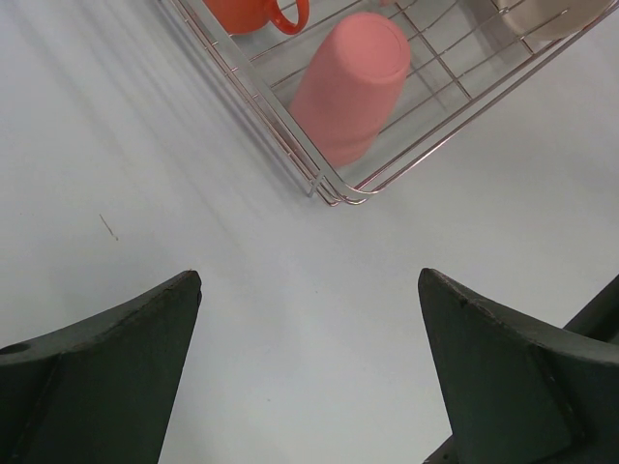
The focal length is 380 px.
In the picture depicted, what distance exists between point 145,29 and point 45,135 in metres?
0.130

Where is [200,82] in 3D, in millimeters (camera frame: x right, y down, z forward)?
(-102, -139, 343)

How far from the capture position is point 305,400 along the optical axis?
315 millimetres

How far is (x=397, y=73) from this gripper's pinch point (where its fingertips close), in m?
0.159

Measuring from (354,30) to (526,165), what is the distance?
10.90 inches

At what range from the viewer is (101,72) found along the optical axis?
32.5 centimetres

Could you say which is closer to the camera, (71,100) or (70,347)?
(70,347)

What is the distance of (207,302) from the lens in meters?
0.311

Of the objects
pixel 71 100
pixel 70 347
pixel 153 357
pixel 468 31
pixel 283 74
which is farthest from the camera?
pixel 468 31

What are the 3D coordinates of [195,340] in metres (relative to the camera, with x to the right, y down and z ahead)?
(-0.094, 0.085, 0.304)

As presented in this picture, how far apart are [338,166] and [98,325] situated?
0.927 feet

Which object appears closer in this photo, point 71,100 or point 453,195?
point 71,100

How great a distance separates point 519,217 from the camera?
1.299ft

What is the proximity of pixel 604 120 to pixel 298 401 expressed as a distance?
18.71 inches

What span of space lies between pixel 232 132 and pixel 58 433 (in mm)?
303

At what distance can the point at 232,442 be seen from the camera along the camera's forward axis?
0.296m

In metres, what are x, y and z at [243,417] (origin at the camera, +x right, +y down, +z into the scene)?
(-0.056, 0.146, 0.301)

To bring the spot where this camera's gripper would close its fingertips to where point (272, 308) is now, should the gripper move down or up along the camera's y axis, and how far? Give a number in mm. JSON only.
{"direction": "down", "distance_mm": 45}

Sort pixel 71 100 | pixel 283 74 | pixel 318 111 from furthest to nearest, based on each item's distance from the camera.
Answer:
pixel 283 74 > pixel 71 100 > pixel 318 111

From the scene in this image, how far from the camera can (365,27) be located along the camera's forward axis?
0.776 ft

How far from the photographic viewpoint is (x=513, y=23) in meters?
0.401

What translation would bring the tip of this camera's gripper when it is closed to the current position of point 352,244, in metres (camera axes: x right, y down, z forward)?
(0.038, -0.009, 0.200)

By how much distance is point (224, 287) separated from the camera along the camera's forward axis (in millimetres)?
317

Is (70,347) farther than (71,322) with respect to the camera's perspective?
No

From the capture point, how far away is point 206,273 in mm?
315

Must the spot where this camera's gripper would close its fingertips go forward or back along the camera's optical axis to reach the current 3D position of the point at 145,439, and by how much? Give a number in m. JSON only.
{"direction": "back", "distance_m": 0.048}

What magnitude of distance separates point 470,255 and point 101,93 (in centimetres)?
37.1
